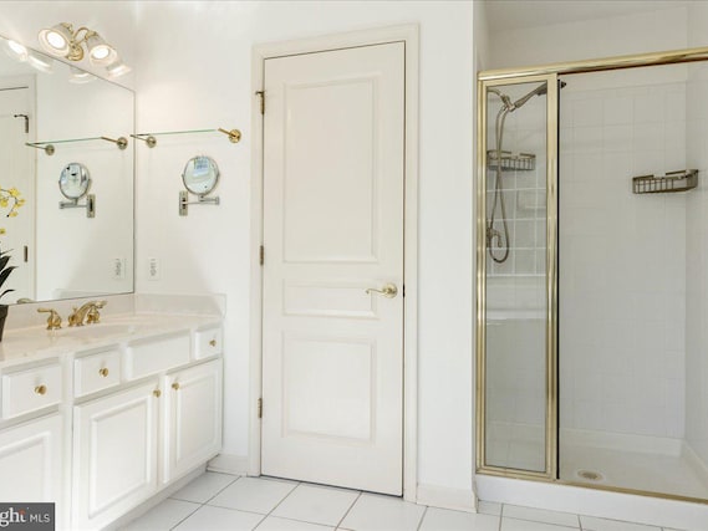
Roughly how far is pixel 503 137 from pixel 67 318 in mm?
2251

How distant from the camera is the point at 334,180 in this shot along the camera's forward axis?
2.36 meters

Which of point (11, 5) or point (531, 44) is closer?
point (11, 5)

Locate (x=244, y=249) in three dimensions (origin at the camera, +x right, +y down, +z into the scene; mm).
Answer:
(-569, -85, 2521)

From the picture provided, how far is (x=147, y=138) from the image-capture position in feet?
8.82

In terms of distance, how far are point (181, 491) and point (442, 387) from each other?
4.43 ft

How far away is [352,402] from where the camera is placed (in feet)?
7.62

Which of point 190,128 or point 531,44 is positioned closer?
point 190,128

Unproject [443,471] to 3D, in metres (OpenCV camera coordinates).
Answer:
(0.41, 0.94, 2.18)

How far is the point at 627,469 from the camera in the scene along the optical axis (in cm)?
255

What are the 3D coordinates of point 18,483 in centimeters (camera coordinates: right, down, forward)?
(-105, 68, 154)

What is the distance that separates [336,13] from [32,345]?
1950 millimetres

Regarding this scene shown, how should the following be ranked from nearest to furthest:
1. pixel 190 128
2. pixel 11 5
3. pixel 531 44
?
pixel 11 5
pixel 190 128
pixel 531 44

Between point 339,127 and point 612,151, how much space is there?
68.3 inches

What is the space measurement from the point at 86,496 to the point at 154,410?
1.32ft

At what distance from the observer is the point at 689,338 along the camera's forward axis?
2.71 meters

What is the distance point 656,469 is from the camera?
254 centimetres

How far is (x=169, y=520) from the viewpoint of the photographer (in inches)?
81.5

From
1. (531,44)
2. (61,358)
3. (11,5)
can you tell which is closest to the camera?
(61,358)

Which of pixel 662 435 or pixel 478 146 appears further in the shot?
pixel 662 435

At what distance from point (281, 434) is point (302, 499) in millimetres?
338

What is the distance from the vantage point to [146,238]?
2703mm

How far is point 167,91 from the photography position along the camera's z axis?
267 centimetres
